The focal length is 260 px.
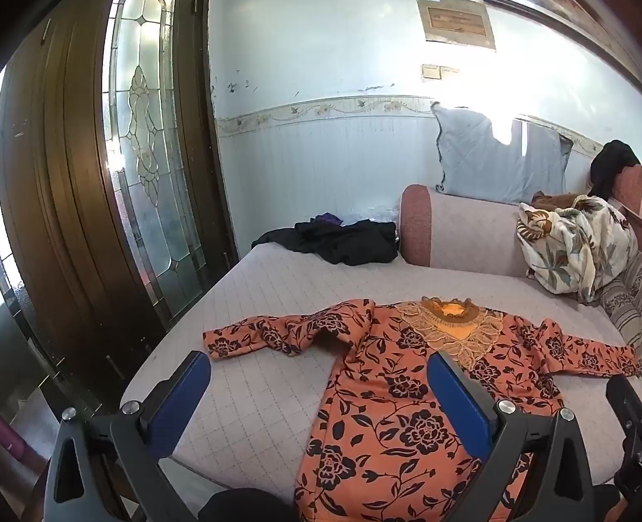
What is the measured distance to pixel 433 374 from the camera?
0.099 meters

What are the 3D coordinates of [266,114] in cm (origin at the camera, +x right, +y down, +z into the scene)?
(-25.1, -69.1, 103.4)

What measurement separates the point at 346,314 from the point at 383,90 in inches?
36.30

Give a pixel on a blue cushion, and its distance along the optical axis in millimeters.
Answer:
(500, 160), 725 millimeters

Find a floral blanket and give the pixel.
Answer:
(575, 247)

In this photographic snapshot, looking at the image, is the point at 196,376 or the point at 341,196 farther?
the point at 341,196

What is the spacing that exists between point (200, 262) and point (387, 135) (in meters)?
0.981

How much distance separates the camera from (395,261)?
80.9 centimetres

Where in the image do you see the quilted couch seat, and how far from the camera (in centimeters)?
[256, 292], 67.5 centimeters

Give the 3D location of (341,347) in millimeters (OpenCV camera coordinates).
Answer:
(39, 167, 469)

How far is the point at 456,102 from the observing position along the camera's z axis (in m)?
0.762

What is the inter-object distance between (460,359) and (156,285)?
995mm

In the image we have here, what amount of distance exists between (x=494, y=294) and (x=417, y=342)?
0.346 metres

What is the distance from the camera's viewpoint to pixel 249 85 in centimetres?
98.3

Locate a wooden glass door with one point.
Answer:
(144, 160)

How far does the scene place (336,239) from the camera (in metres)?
0.804

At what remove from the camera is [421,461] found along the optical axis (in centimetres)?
24.6

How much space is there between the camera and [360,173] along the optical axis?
3.432 feet

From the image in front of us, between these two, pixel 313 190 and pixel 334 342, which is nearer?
pixel 334 342

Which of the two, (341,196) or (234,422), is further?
(341,196)

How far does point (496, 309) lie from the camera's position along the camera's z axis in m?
0.541
